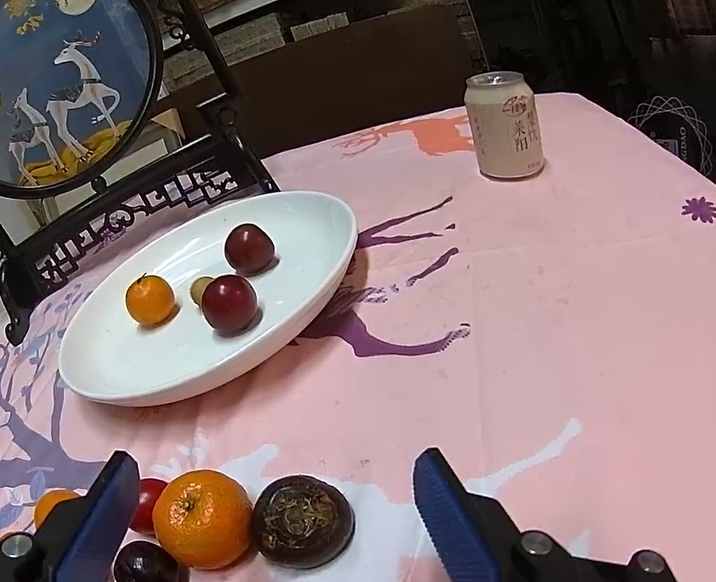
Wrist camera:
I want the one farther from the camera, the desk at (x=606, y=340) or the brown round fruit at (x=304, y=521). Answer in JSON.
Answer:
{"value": "desk"}
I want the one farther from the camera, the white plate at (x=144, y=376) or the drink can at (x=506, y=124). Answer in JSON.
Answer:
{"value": "drink can"}
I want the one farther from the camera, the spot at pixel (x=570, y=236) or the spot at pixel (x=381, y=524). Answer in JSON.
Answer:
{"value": "spot at pixel (x=570, y=236)"}
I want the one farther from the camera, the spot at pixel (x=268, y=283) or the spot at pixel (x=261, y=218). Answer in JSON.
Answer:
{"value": "spot at pixel (x=261, y=218)"}
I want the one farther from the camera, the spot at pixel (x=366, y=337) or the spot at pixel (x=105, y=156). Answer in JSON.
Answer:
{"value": "spot at pixel (x=105, y=156)"}
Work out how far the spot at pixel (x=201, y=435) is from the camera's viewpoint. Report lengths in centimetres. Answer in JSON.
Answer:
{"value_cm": 22.7}
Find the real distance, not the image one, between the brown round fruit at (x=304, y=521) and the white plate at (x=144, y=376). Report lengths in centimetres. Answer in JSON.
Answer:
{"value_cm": 18.7}
